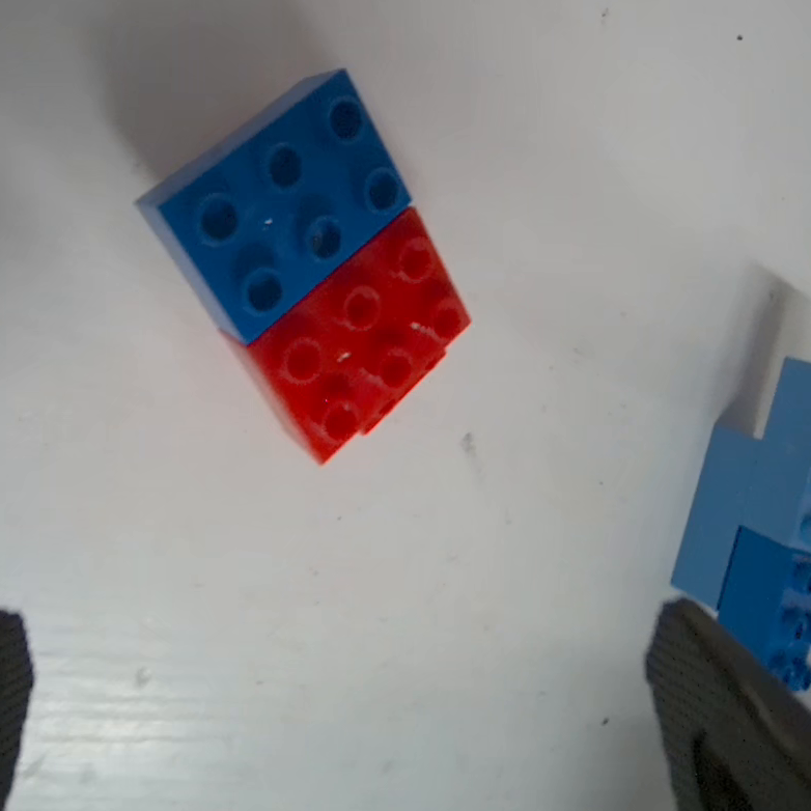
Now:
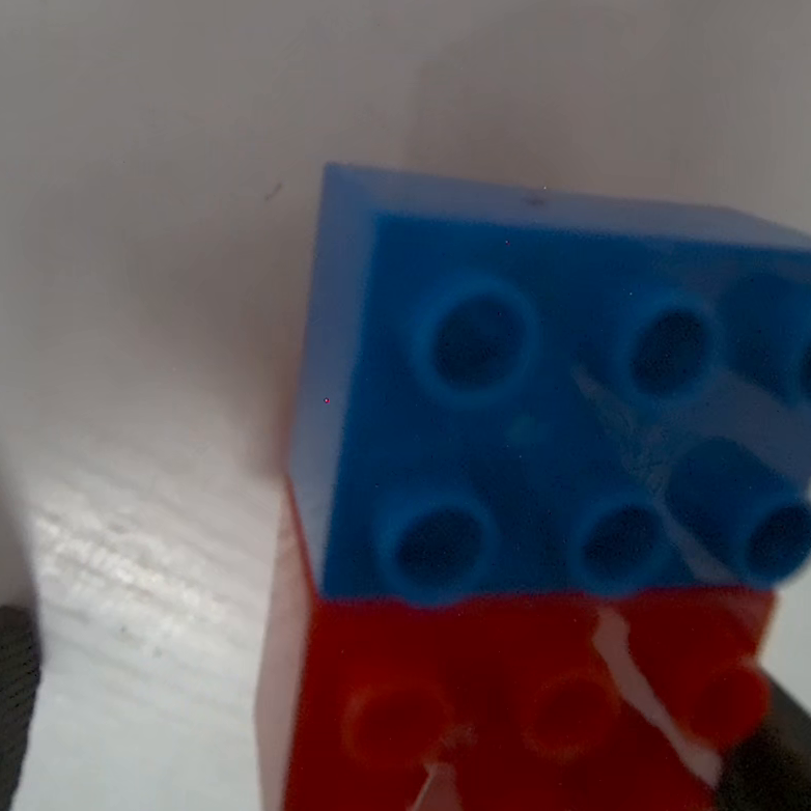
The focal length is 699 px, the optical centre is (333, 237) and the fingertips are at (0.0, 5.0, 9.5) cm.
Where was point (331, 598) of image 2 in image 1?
[249, 339]
